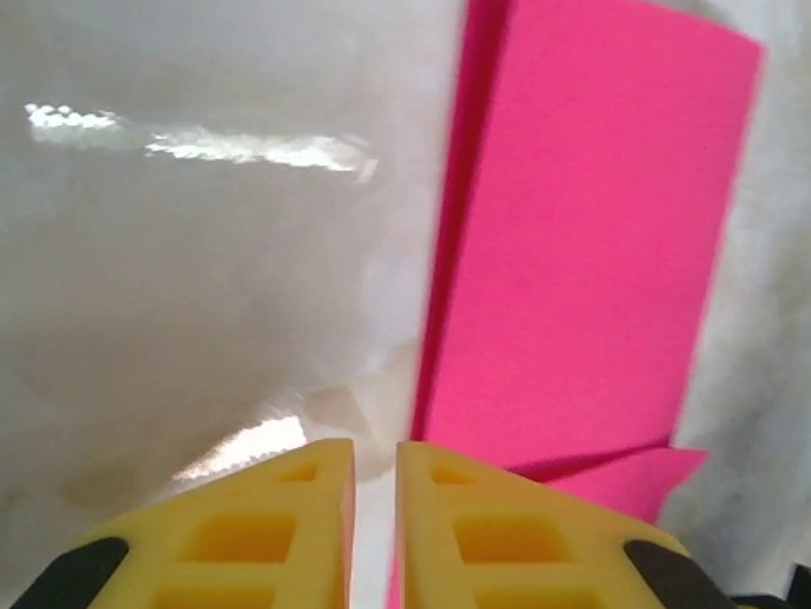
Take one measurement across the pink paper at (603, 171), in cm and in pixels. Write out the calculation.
Physical size ≈ 9.7 cm
Edge pixels: (538, 461), (642, 2)
Apparent size = √((642 - 538)² + (461 - 2)²) = 471 px
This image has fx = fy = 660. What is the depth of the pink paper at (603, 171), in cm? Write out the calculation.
Depth = focal length × physical size / apparent size = 660 × 9.7 / 471 = 13.6 cm
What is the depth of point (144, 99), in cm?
8.1
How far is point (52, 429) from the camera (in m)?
0.083
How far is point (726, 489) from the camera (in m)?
0.213
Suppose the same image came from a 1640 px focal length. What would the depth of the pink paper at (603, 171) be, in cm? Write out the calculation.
Depth = focal length × physical size / apparent size = 1640 × 9.7 / 471 = 33.8 cm
